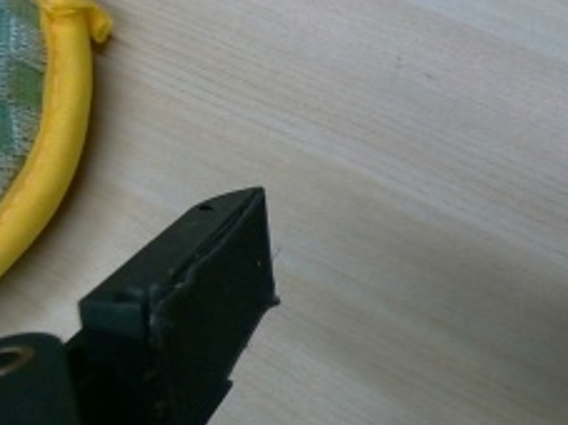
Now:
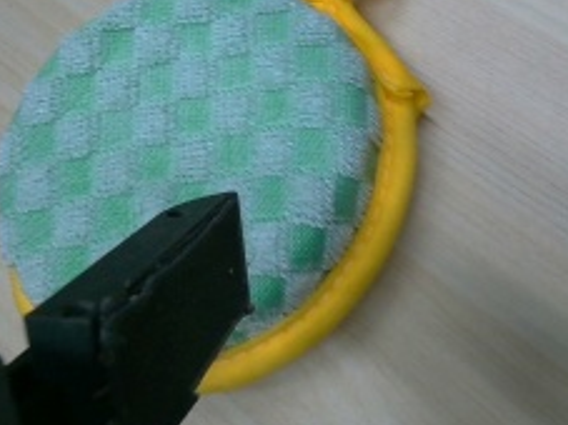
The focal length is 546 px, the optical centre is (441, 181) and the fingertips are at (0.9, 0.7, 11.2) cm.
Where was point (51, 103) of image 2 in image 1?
out of view
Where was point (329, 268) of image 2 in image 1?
out of view
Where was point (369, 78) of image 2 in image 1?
[17, 0]
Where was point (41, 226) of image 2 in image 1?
out of view
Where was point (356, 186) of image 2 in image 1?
out of view
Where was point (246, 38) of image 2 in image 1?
out of view
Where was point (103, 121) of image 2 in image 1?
out of view
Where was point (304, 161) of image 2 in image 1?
out of view
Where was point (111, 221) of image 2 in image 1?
out of view
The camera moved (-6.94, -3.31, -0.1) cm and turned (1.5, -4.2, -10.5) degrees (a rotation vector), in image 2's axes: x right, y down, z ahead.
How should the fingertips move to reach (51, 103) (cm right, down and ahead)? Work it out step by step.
In image 1: out of view, so can't triangulate
Depth ≈ 14.6 cm
Right of the camera ≈ -10.6 cm
Down from the camera ≈ -2.1 cm
From the fingertips = (right, down, depth) - fingertips = (-10.6, -2.1, 14.6) - (0.9, 0.7, 11.2) = (-11.5, -2.8, 3.4) cm
Is that point where the fingertips would close? no
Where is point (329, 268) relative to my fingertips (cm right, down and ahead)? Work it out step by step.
In image 1: out of view, so can't triangulate
Depth ≈ 13.6 cm
Right of the camera = (x - centre x) × depth / focal length = (329 - 441) × 13.6 / 546 = -2.8 cm
Down from the camera = (y - centre y) × depth / focal length = (268 - 181) × 13.6 / 546 = 2.2 cm
From the fingertips = (right, down, depth) - fingertips = (-2.8, 2.2, 13.6) - (0.9, 0.7, 11.2) = (-3.7, 1.5, 2.4) cm
Is that point where the fingertips would close? no
